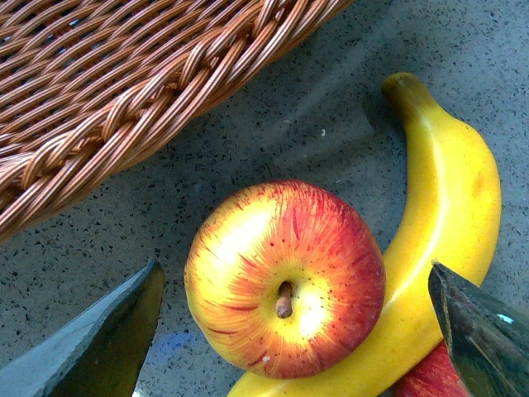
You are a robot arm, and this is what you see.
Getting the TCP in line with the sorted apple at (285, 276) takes 0.2 centimeters to the left and 0.6 centimeters down.
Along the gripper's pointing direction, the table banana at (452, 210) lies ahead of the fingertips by 4.7 centimeters.
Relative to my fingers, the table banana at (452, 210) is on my right.
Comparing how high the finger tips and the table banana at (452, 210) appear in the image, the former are lower.
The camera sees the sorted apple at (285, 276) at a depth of 10.8 centimeters.
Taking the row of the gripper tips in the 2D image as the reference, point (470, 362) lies below it.
